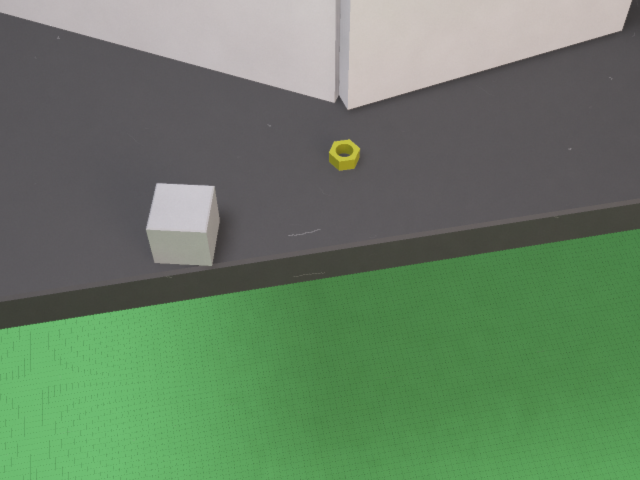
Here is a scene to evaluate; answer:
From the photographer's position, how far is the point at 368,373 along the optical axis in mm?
1509

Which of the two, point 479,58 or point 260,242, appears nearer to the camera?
point 260,242

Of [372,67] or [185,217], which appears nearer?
[185,217]

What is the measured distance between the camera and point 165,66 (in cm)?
59.4

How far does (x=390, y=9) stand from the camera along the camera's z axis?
0.51 meters

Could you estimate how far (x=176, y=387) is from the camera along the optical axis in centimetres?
149.5

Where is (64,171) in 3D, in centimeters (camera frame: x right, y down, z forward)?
(-15.1, -4.0, 54.0)

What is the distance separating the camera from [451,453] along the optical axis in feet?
4.67

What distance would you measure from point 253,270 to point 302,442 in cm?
97.6

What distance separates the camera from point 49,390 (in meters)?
1.49

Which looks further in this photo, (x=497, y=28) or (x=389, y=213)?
(x=497, y=28)

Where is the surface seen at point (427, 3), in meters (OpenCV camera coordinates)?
(0.061, -0.135, 0.522)

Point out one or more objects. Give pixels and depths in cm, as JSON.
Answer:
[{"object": "cube", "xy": [183, 224], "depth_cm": 47.5}]

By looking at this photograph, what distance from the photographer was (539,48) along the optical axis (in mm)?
590

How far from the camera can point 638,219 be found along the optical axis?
0.54 meters

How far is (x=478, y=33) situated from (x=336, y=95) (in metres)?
0.10

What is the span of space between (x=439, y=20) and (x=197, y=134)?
160 millimetres

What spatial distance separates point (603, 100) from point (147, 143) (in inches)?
11.19
